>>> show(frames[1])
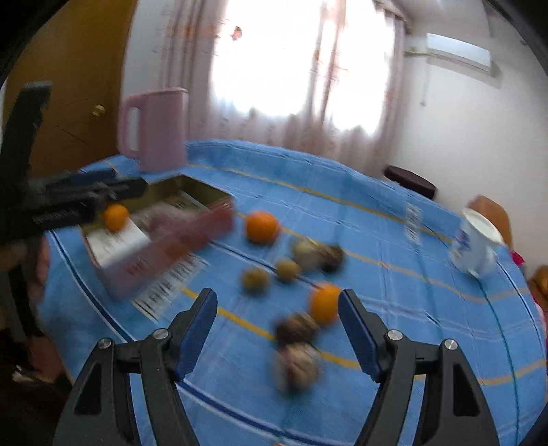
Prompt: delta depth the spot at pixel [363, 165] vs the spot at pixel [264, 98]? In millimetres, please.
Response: 873 millimeters

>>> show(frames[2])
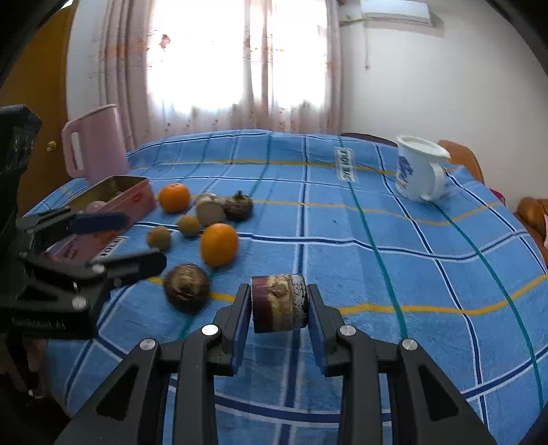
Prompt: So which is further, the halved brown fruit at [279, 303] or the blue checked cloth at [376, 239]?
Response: the blue checked cloth

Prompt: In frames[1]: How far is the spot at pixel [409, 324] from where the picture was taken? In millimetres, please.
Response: 183 millimeters

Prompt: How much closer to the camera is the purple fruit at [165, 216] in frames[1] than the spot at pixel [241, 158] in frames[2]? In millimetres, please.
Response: 206 millimeters

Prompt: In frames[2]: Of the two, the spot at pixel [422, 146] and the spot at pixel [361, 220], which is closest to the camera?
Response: the spot at pixel [361, 220]

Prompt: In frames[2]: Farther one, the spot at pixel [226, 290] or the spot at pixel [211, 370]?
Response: the spot at pixel [226, 290]

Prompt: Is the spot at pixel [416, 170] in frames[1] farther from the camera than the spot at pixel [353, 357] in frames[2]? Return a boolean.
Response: true

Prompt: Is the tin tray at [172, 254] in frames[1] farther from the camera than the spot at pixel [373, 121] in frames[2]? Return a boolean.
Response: false

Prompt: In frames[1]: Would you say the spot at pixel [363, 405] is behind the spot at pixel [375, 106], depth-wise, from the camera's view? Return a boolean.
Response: false

